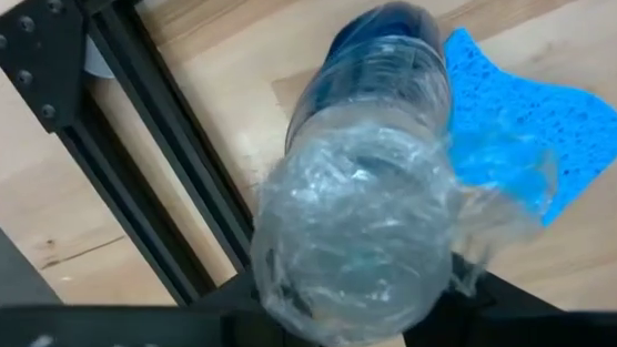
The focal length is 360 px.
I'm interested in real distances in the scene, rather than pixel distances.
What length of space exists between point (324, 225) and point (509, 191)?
0.178 metres

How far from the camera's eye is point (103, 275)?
0.277 metres

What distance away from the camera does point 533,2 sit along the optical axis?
17.1cm

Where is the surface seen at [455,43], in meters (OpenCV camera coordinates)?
(0.073, -0.065, 0.175)

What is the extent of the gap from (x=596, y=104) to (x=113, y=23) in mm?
250

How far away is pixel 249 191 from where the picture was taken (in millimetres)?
234

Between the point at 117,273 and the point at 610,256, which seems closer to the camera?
the point at 610,256

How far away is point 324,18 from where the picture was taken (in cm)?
18.9

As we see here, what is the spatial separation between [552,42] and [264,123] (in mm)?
160

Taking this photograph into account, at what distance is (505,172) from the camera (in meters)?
0.192

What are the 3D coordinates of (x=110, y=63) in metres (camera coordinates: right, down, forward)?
(-0.106, -0.059, 0.195)

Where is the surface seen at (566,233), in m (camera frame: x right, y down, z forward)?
(0.158, 0.037, 0.212)

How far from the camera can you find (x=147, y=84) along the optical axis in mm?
200

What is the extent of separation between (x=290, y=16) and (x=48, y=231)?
23.6cm

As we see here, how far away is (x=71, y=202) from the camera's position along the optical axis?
0.258 m

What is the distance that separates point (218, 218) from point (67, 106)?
0.104 m

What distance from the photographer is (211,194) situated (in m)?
0.223

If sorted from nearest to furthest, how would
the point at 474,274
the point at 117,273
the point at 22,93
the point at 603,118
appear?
the point at 474,274
the point at 603,118
the point at 22,93
the point at 117,273

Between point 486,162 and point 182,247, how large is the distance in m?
0.202

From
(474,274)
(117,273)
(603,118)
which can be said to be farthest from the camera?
(117,273)

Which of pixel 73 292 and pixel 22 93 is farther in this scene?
pixel 73 292

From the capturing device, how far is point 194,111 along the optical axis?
0.721 ft
